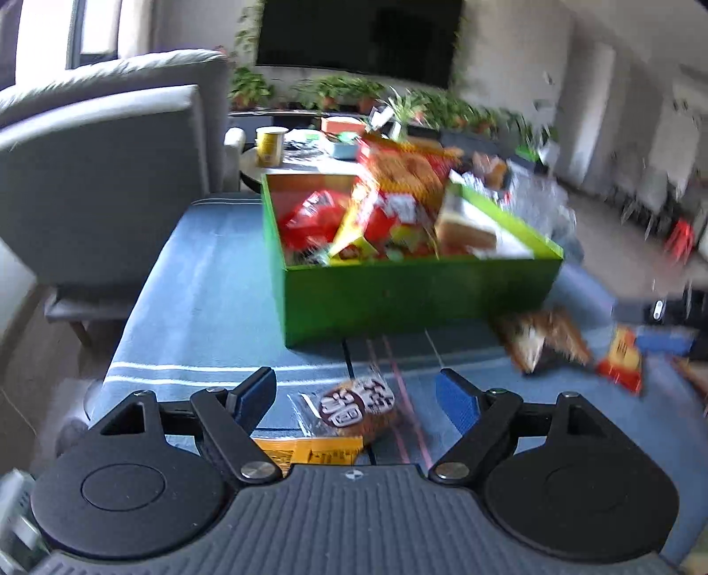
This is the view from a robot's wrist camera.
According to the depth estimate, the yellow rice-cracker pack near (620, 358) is 0.23 meters from the camera.
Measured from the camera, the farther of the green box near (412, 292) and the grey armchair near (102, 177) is the grey armchair.
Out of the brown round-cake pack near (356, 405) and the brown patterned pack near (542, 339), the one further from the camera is the brown patterned pack.
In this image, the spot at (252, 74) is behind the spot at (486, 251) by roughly 1.49 meters.
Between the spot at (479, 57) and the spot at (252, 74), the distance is 1.90 meters.
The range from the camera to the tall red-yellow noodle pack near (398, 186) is 0.25 meters.
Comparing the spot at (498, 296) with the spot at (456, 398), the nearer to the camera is the spot at (456, 398).
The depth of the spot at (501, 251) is 0.36 meters.
